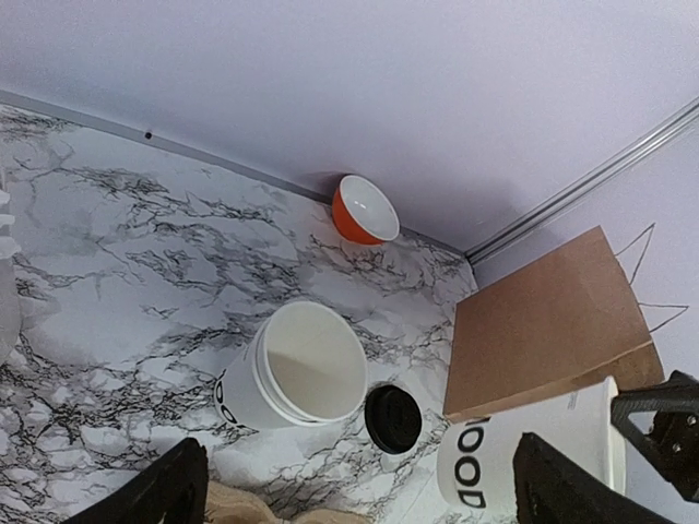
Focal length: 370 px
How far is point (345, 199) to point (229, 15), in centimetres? Just about 31.6 centimetres.
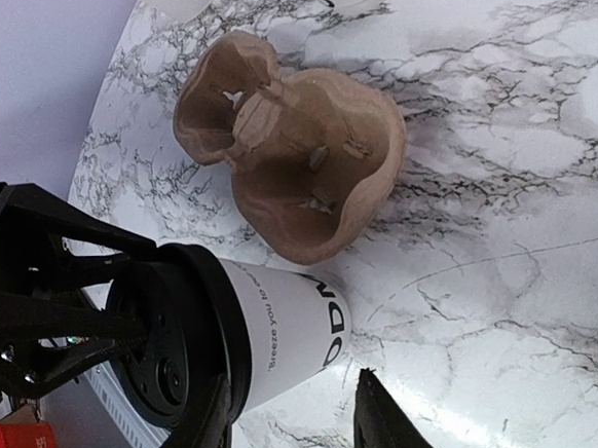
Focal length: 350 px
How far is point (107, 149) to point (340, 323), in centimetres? Just about 45.1 centimetres.
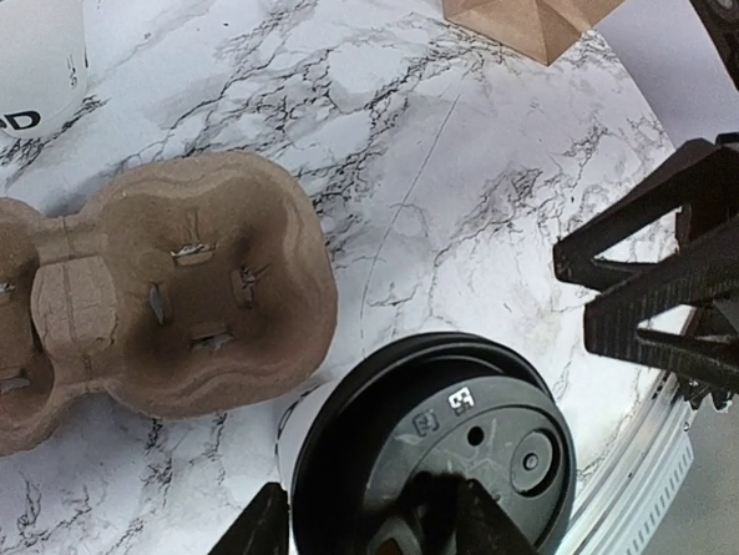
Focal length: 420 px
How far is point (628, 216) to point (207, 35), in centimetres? Just about 25.6 centimetres.
